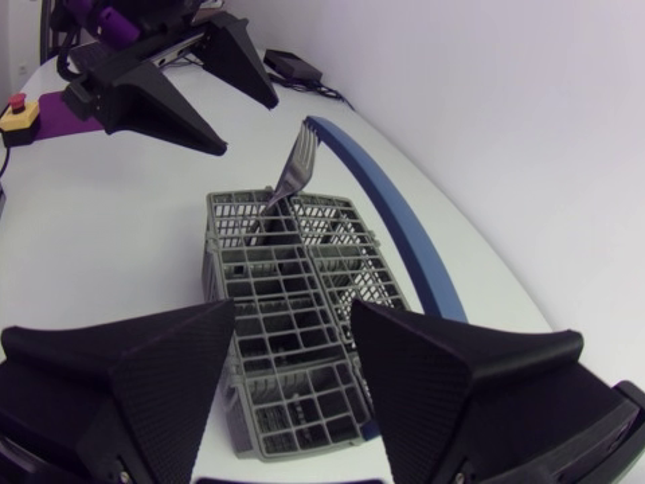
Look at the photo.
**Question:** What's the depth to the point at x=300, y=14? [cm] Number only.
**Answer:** 101.1

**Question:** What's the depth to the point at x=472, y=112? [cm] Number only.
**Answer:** 60.7

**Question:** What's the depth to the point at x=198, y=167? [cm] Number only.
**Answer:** 45.6

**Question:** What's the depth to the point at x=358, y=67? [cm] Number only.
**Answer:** 85.6

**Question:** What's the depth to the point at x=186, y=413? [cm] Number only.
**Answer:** 7.5

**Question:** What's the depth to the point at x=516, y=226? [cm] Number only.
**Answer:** 58.1

